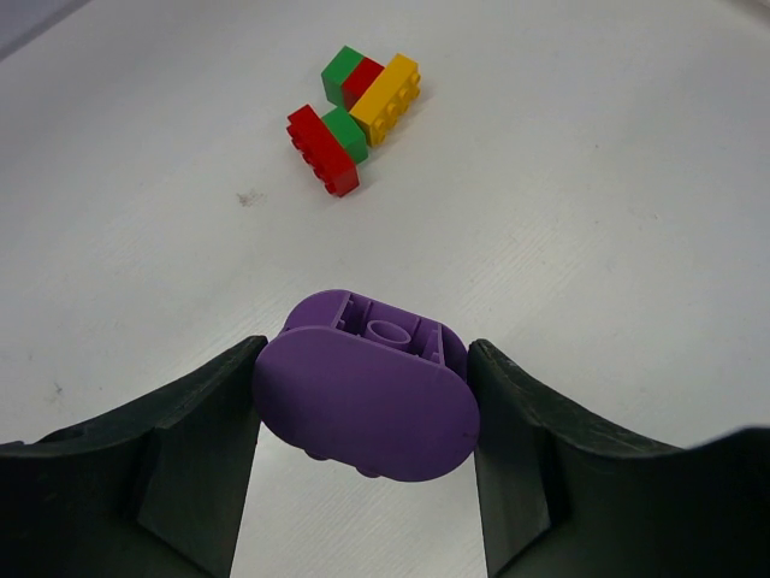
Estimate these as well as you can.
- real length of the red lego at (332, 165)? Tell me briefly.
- About 6.9 cm, I think.
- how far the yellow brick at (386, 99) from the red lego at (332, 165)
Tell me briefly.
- Roughly 6.5 cm.
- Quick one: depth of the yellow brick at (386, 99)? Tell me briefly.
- About 34.1 cm.
